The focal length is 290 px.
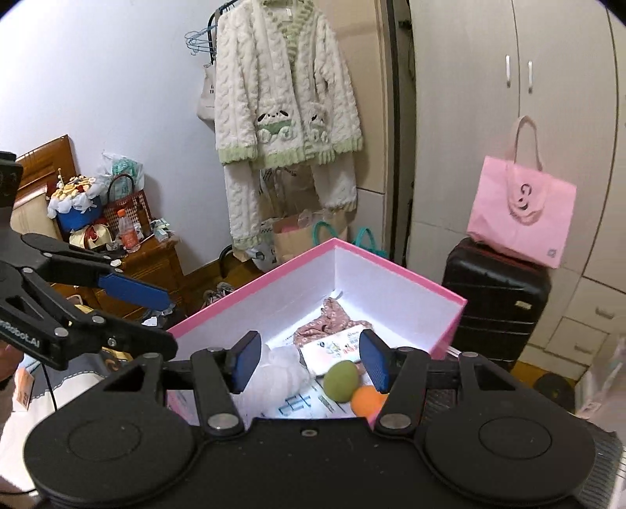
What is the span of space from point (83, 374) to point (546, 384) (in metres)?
1.667

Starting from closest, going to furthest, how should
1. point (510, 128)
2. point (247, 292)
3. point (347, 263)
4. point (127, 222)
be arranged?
point (247, 292), point (347, 263), point (510, 128), point (127, 222)

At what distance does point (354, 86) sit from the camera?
101.0 cm

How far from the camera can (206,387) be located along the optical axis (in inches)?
2.81

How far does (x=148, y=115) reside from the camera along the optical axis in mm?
1078

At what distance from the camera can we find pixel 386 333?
394 mm

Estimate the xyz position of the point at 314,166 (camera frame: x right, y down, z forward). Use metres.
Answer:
(0.026, -0.442, 1.171)

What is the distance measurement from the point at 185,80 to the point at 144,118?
0.912 feet

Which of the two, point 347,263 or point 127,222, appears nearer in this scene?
point 347,263

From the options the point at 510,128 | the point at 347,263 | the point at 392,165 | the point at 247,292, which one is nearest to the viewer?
the point at 247,292

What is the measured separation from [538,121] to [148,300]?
1.004 meters

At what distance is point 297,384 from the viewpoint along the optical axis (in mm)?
294

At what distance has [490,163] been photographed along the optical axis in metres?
0.710

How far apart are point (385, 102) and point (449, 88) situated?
1.023 feet

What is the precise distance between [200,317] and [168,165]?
1.265 meters

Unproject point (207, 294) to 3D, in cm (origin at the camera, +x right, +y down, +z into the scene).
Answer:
(-52.3, 11.7, 144.9)

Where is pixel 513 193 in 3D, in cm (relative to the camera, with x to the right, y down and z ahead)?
(59.4, -22.7, 67.1)

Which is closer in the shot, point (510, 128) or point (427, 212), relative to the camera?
point (510, 128)

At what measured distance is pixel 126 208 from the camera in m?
1.049

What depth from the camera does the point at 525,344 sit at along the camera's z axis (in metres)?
0.714

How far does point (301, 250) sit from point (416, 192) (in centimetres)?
50.3

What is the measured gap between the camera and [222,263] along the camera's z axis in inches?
66.21

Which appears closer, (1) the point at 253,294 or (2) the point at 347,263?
(1) the point at 253,294
